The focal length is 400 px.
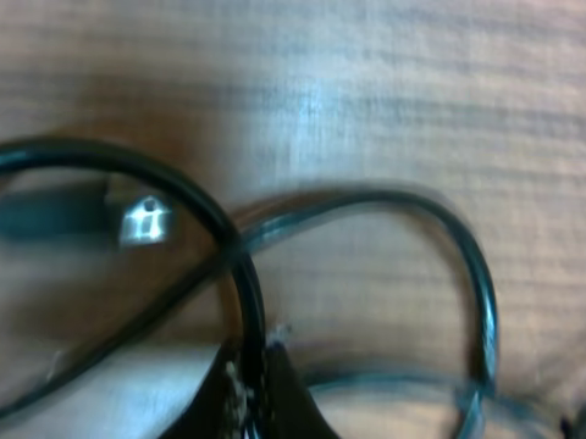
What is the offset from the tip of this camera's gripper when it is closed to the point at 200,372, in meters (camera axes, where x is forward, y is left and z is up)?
(0.002, 0.014, -0.004)

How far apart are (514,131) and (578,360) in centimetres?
7.1

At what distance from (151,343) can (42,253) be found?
3.3cm

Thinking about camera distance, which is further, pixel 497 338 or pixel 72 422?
pixel 497 338

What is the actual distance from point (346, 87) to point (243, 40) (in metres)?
0.026

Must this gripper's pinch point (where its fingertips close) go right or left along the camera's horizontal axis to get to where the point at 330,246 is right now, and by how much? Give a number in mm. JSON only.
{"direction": "right", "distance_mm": 18}

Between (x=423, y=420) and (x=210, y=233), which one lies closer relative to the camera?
(x=210, y=233)

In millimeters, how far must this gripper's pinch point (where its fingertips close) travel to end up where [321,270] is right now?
27

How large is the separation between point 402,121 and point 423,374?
68mm

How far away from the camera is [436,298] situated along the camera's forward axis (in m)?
0.108

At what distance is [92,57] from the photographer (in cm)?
8.1

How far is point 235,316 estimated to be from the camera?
0.316 feet

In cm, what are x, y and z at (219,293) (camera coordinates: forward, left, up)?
(9.5, 1.8, -1.8)

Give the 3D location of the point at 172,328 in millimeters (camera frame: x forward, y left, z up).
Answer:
(94, 29, -26)

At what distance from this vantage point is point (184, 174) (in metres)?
0.089

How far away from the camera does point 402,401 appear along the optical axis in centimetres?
11.1

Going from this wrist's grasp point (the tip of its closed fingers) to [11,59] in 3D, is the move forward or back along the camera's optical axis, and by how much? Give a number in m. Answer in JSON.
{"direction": "back", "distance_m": 0.017}

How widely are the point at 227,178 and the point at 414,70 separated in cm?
5.1

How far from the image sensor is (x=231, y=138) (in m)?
0.090

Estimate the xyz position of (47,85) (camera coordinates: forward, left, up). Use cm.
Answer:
(8.0, 5.2, 2.8)

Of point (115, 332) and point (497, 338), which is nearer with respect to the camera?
point (115, 332)

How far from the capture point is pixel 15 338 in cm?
8.5

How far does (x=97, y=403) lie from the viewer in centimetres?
9.2

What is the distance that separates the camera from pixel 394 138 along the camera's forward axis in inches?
3.86
